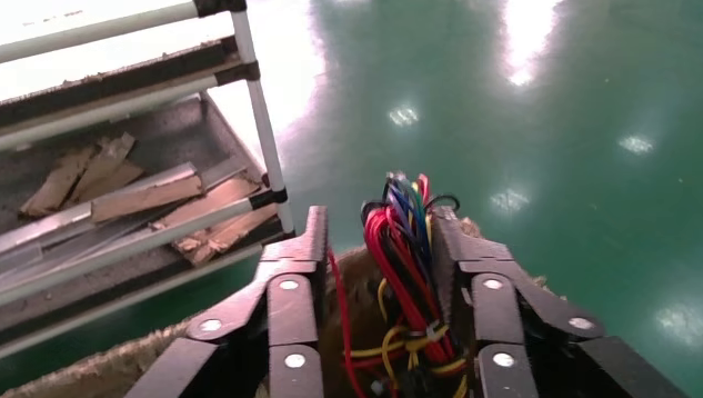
1. Need depth of the metal rack at (252, 88) from the camera. [centimetres] Format: JSON
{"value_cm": 84.9}
2. what is distance of the spot at pixel (106, 86) to the camera
[centimetres] Format: JSON
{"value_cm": 73.4}
3. Which is nearer in depth, the spot at pixel (344, 265) or the spot at pixel (112, 72)? Format: JSON
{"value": "spot at pixel (344, 265)"}
4. Depth-wise, which is further back, the spot at pixel (656, 207) or the spot at pixel (242, 192)? Format: JSON
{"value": "spot at pixel (656, 207)"}
5. What's the 3D distance the spot at pixel (98, 141) to the metal rack at (252, 88) in centimetres? Format: JSON
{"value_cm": 70.2}
6. Straight-line distance, the spot at pixel (561, 232) to the spot at pixel (656, 207) in centimetres? Format: JSON
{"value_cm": 32.5}
